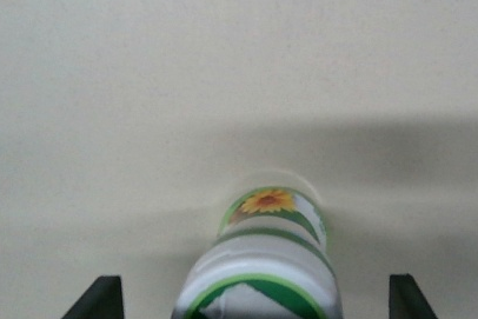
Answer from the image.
Laterally, the green gum located at x=261, y=305 lies away from the gripper tips by 0.3 cm right.
